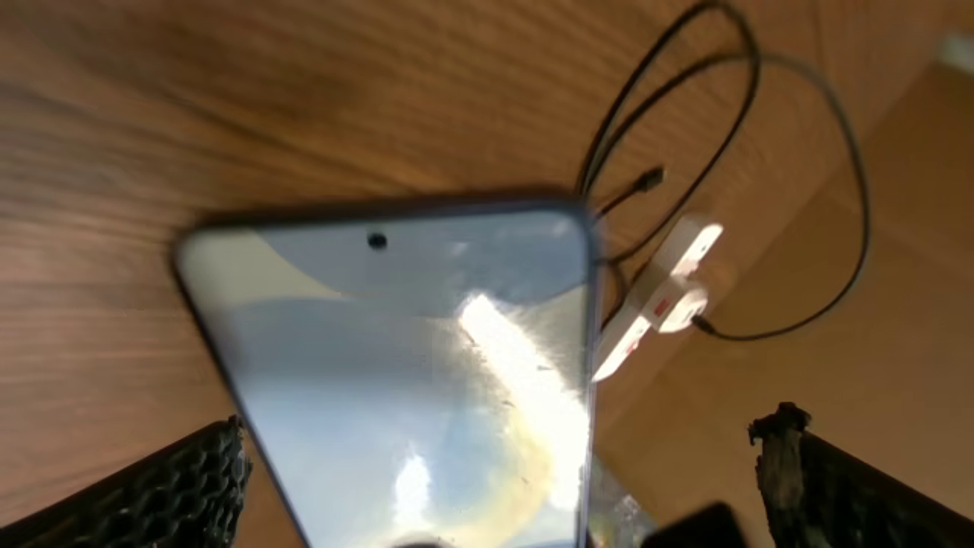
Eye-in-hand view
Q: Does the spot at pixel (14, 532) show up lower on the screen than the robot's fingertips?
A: Yes.
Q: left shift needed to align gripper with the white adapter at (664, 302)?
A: No
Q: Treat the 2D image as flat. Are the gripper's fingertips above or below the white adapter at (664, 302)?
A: In the 2D image, the gripper's fingertips are below the white adapter at (664, 302).
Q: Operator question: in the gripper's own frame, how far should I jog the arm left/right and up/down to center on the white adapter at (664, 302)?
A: The gripper should go 16.5 cm to the right and 15.5 cm down.
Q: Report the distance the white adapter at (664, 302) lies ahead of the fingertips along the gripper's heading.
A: The white adapter at (664, 302) is 33.5 cm ahead.
